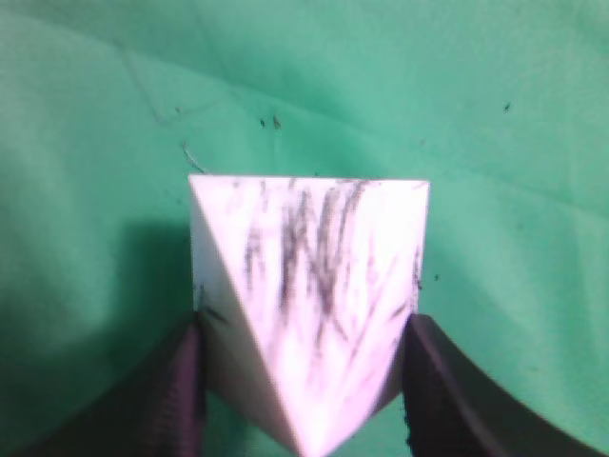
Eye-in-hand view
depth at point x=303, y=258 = 9.3 cm
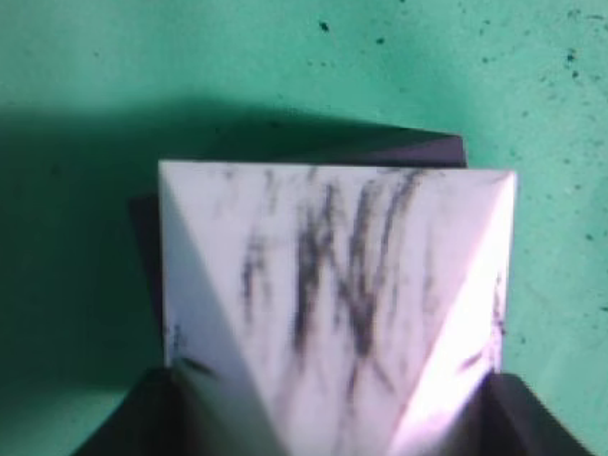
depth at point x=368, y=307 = 9.5 cm
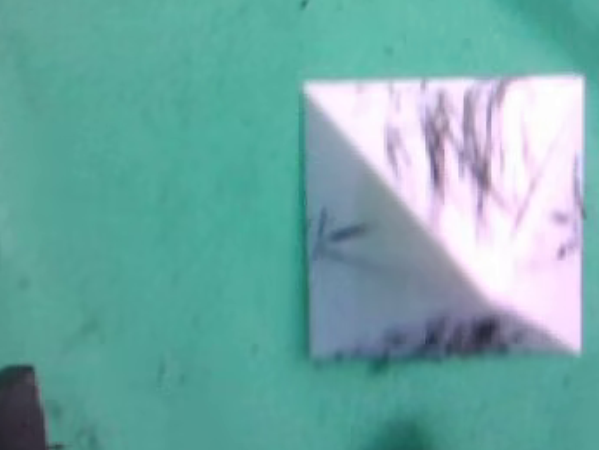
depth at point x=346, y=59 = 17.8 cm
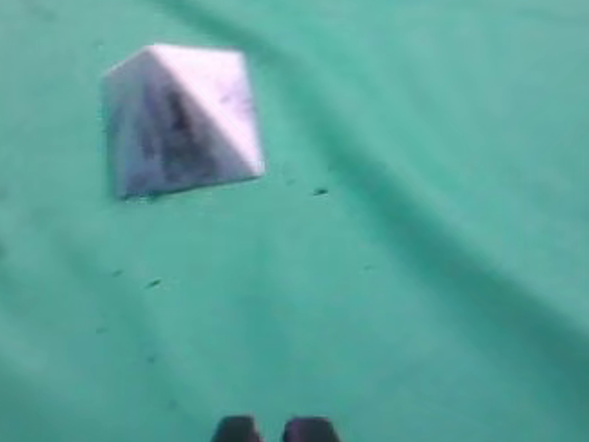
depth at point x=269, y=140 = 35.9 cm
